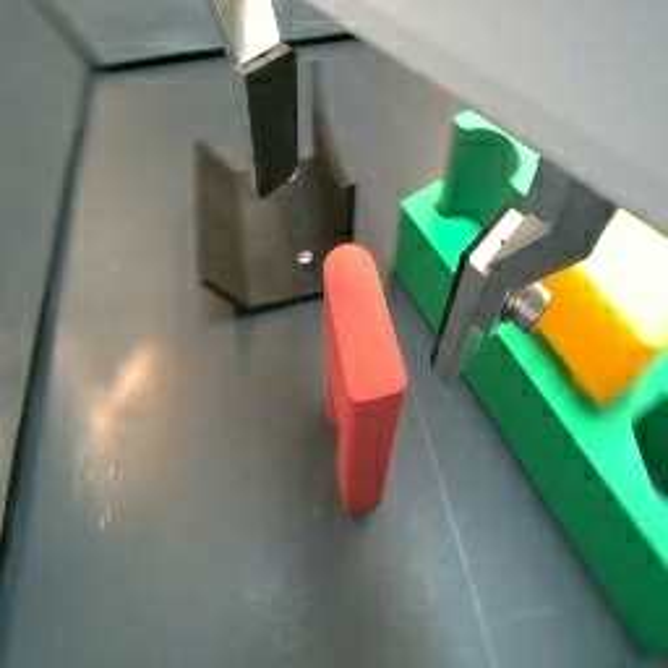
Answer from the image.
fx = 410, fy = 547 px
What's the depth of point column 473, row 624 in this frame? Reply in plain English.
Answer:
From the viewpoint of this photo, point column 473, row 624 is 21.1 cm away.
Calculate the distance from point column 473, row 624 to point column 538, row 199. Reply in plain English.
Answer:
Point column 538, row 199 lies at a distance from point column 473, row 624 of about 18.2 cm.
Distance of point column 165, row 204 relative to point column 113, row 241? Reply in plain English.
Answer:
The 3D distance between point column 113, row 241 and point column 165, row 204 comes to 4.9 cm.
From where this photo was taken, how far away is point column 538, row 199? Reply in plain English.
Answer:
Point column 538, row 199 appears at a camera distance of 9.3 cm.
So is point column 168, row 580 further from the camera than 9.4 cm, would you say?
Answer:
Yes.
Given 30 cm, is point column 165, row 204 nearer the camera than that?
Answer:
No.
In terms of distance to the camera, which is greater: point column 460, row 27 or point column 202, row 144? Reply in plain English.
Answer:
From the camera's viewpoint, the farther of point column 460, row 27 and point column 202, row 144 is point column 202, row 144.
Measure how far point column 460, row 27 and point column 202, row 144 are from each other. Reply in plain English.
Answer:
The real-world distance between point column 460, row 27 and point column 202, row 144 is approximately 30.7 cm.
